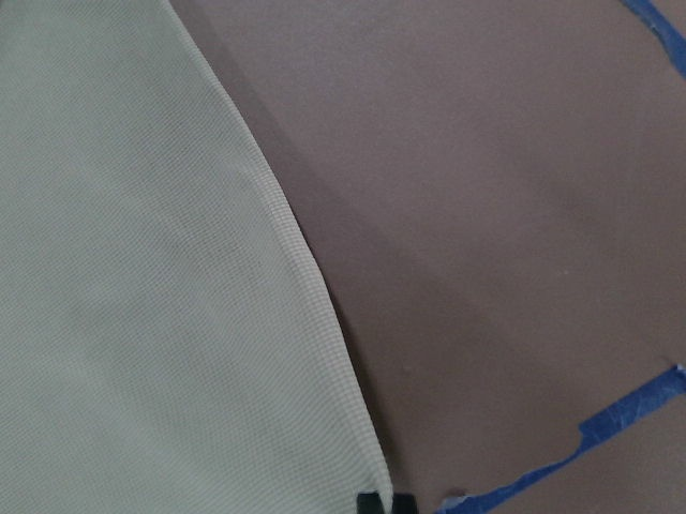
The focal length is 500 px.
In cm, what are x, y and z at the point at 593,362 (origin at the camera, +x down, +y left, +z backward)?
(4.2, -9.7, -19.3)

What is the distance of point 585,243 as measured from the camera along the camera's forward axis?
0.198 metres

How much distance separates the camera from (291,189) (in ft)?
0.739

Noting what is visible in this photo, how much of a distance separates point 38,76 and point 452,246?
0.756 ft

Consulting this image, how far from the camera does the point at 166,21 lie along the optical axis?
0.246 metres

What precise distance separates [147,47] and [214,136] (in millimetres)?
61

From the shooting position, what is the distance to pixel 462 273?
0.678 feet

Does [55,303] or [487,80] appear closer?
[487,80]

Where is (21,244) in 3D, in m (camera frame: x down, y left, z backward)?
(-0.005, 0.163, -0.250)

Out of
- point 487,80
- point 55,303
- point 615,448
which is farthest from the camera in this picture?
point 55,303

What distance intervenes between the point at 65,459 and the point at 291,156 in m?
0.177

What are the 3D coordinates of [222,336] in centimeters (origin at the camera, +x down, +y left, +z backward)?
(3.6, 5.4, -21.9)

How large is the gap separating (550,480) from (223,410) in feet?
0.442

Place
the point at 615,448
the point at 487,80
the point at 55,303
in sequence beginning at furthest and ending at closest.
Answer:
the point at 55,303
the point at 487,80
the point at 615,448

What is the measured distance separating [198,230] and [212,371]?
65 millimetres

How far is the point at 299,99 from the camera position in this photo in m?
0.229

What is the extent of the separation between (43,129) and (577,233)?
26.1 cm

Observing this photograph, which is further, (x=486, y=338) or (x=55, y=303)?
(x=55, y=303)

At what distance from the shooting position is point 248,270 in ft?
0.727

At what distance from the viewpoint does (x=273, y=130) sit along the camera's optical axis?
0.754 ft

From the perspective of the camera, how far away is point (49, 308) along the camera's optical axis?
0.242m

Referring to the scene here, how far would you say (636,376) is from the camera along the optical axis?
0.189 meters

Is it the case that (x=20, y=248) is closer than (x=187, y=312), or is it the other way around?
(x=187, y=312)
